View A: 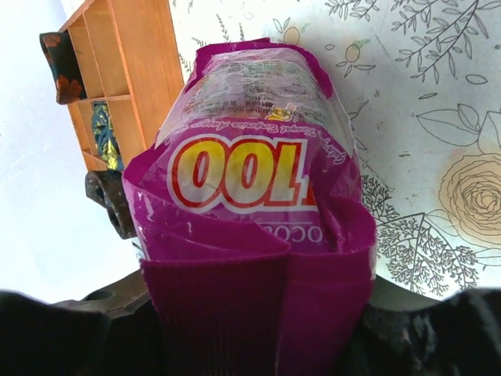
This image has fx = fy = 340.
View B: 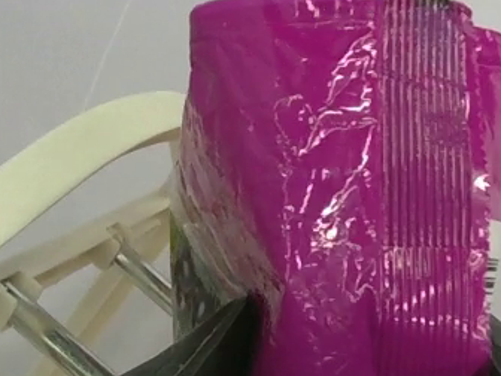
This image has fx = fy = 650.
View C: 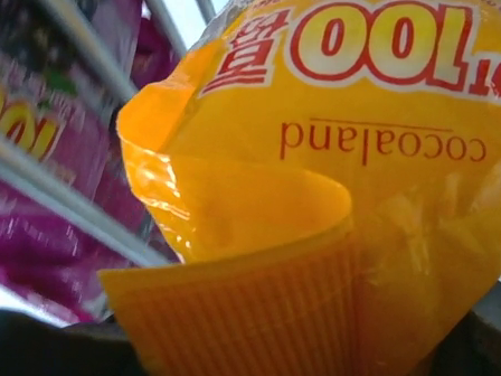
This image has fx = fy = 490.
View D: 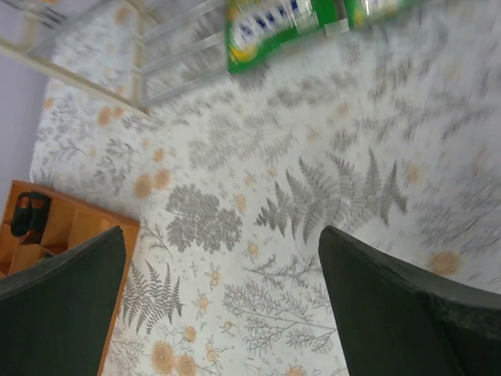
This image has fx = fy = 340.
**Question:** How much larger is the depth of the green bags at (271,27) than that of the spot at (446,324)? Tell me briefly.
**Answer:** Around 30.6cm deeper.

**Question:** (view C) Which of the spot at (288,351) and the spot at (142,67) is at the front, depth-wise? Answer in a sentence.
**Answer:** The spot at (288,351) is nearer the lens.

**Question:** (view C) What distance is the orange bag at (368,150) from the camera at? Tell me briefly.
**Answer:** Roughly 7.7cm from the viewpoint.

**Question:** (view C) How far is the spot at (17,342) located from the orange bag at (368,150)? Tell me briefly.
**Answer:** Just about 5.5cm.

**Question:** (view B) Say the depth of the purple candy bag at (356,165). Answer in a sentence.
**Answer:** The camera is 11.5cm from the purple candy bag at (356,165).

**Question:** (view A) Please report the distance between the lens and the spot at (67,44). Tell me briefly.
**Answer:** Somewhere near 39.5cm.

